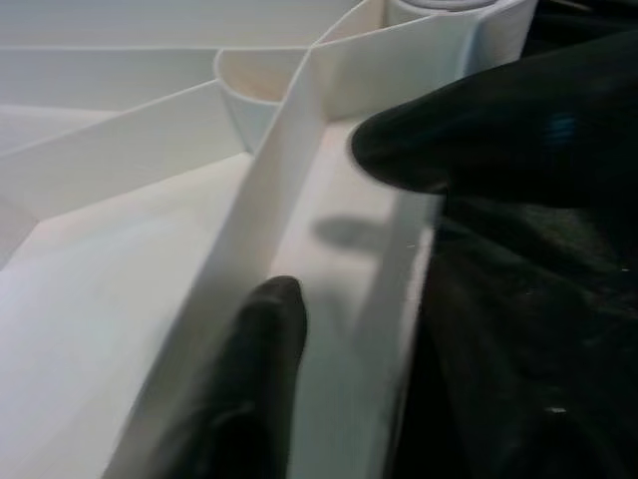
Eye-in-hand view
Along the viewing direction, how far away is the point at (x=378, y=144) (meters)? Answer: 0.102 m
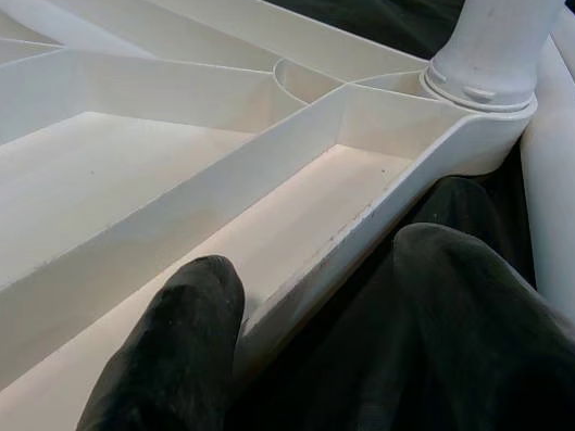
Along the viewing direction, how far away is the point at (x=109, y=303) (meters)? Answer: 0.124 m
